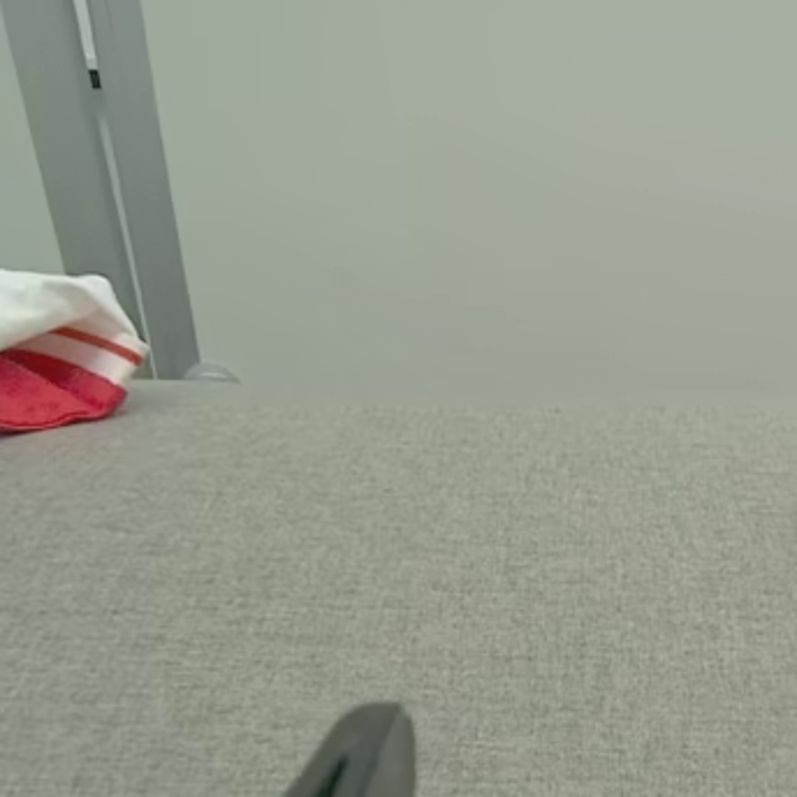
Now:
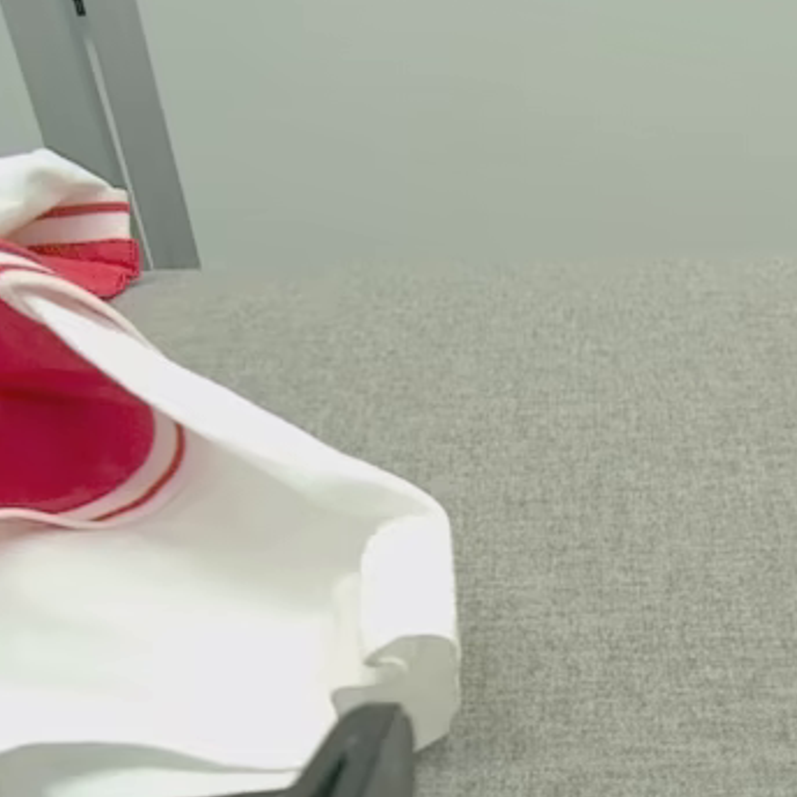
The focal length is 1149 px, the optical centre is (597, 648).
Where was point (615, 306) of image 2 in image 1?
[605, 454]
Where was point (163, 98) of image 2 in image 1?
[175, 199]
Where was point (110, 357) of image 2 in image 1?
moved
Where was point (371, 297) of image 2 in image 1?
[370, 428]
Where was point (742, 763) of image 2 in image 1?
out of view
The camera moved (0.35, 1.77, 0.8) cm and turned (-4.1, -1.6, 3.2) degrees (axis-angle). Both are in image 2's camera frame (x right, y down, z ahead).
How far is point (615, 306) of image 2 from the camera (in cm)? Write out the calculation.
In image 1: (605, 454)
Lens distortion: small
Corrected for the turn = (605, 454) rotated by (4.1, 1.6, -3.2) degrees = (624, 367)
Shift in y = 367 − 306 = 61 px
Pixels from centre = 367 − 648 = -281 px
Depth = (focal length × move down − pixels from centre × move ahead) / shift = (1149 × 1.77 − (-281) × 0.8) / 61 = (2033.73 − (-224.8)) / 61 = 2258.53 / 61 = 37.0 cm
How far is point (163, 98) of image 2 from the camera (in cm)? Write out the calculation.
In image 1: (175, 199)
Lens distortion: too large to triangulate
Depth ≈ 67.5 cm
